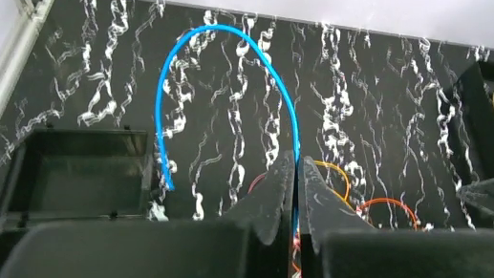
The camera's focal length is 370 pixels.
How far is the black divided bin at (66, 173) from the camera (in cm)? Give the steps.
True size ≈ 17.9 cm
Opposite edges: (7, 177), (154, 174)
Size in pixels = √((154 − 7)² + (177 − 174)²) = 147 px
Distance = focal length × true size / size in pixels = 370 × 17.9 / 147 = 45.1 cm
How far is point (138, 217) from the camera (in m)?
0.429
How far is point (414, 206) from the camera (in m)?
0.596
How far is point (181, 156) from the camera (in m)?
0.553
